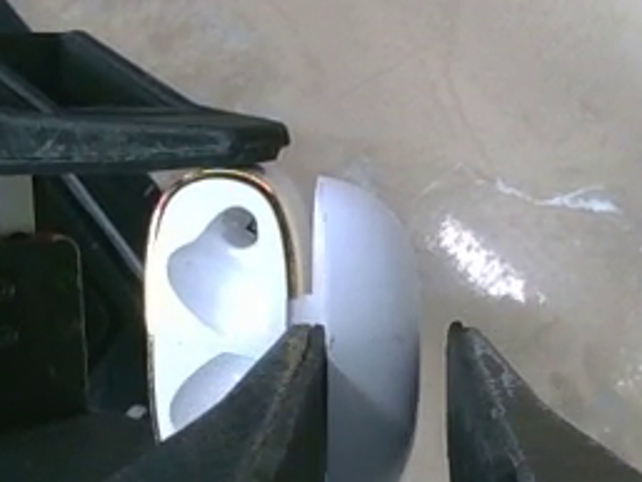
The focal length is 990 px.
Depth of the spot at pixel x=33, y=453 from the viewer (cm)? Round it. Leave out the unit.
19
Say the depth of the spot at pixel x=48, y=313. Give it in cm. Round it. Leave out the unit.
22
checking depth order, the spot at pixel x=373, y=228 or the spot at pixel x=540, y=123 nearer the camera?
spot at pixel x=373, y=228
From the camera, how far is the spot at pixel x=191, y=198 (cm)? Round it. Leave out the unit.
15
